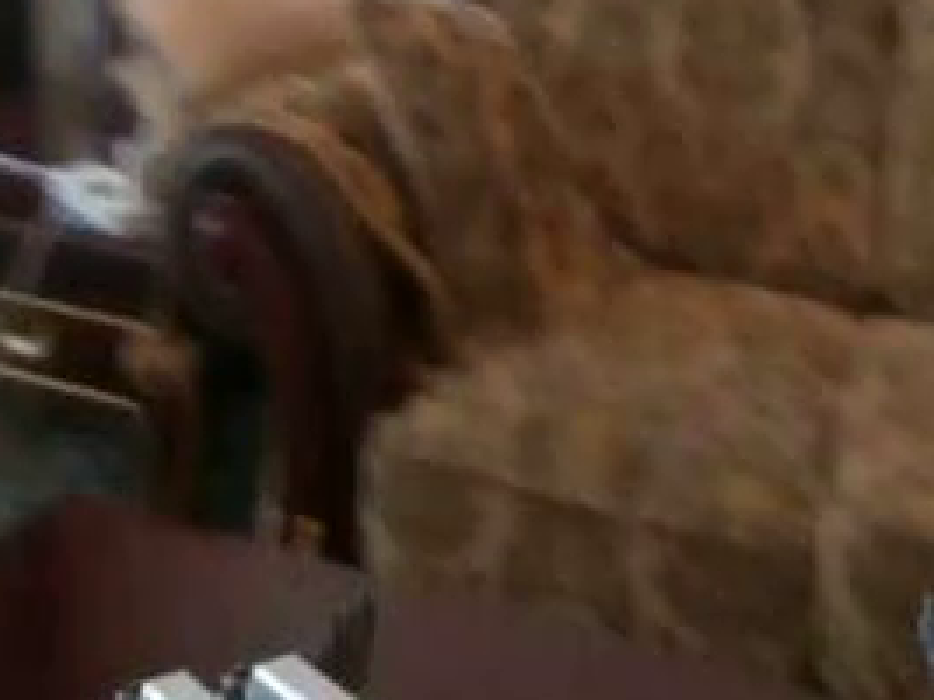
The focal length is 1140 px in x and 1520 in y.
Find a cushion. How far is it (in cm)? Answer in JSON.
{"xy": [620, 470], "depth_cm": 126.5}
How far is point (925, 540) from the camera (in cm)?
115.2
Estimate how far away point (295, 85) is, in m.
1.513
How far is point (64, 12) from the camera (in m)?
2.579
